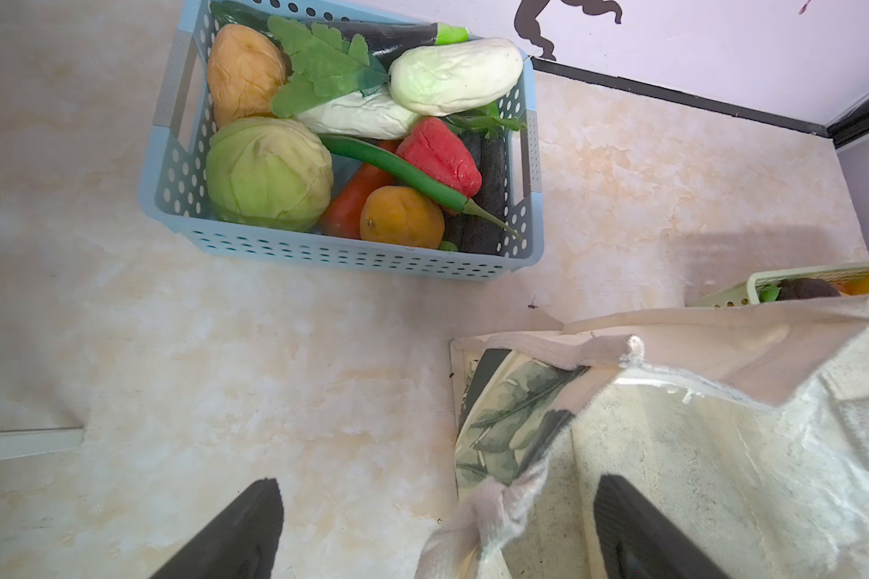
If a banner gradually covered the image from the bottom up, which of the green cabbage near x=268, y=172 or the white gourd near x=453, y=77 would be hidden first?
the green cabbage
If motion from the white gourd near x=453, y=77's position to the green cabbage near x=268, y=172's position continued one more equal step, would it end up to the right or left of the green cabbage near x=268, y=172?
left
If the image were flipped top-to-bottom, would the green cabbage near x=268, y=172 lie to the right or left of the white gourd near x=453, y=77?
left
